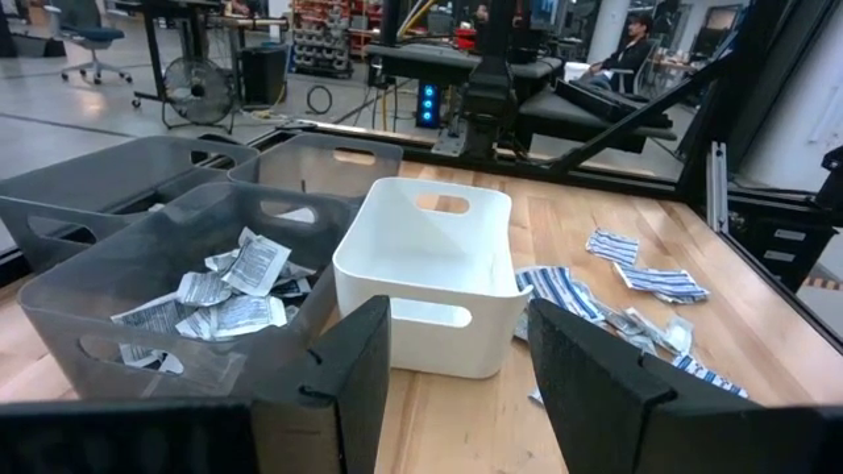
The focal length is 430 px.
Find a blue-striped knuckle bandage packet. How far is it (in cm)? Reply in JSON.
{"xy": [610, 245], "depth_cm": 54.3}
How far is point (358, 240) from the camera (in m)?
0.36
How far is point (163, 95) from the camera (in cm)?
338.2
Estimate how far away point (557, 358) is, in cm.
8.8
